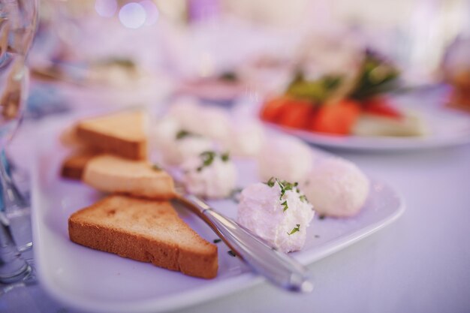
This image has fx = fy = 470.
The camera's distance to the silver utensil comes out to 29.6 cm.
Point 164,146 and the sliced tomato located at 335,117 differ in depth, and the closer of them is point 164,146.
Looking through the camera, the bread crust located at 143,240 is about 31.8 cm away.
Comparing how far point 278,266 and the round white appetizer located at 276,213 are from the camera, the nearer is point 278,266.
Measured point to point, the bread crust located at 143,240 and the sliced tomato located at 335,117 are 31.8 cm apart.
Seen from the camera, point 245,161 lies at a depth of 49.0 cm.
